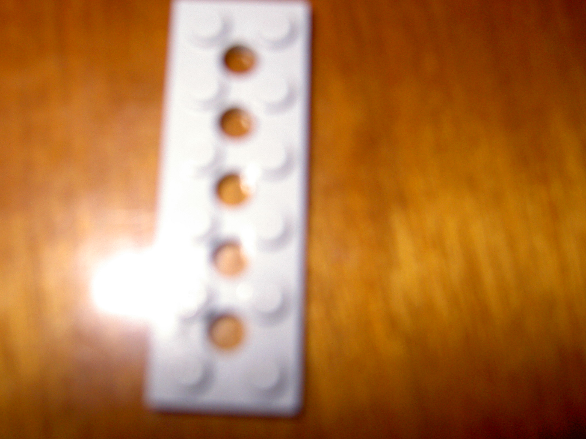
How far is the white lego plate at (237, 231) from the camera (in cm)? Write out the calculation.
Edges: (234, 0), (224, 413)
True size ≈ 4.8 cm
Size in pixels = √((234 − 224)² + (413 − 0)²) = 413 px
Focal length ≈ 690 px
Depth = focal length × true size / size in pixels = 690 × 4.8 / 413 = 8.0 cm
